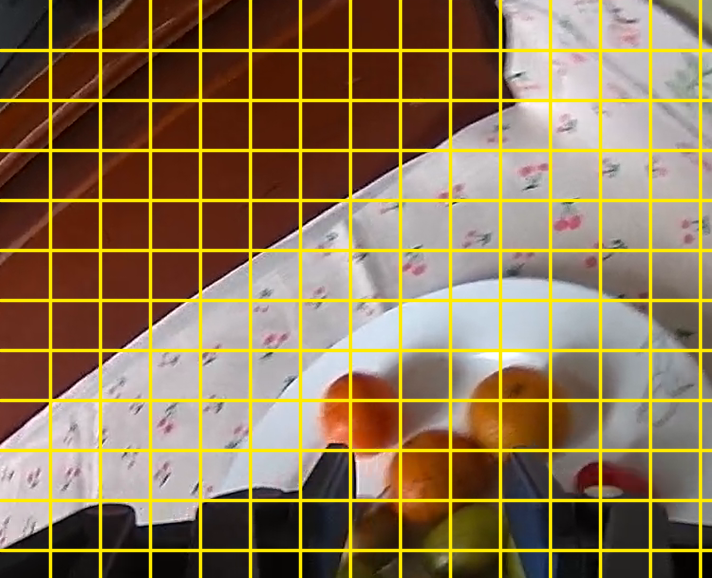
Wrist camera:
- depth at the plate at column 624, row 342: 232 mm
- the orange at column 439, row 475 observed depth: 223 mm
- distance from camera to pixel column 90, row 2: 359 mm
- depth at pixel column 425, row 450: 229 mm
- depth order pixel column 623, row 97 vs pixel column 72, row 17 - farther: pixel column 72, row 17
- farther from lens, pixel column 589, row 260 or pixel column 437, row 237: pixel column 437, row 237
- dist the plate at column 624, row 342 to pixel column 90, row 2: 330 mm
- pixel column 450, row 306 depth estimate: 287 mm
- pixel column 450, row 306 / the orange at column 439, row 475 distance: 84 mm
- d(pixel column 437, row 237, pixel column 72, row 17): 247 mm
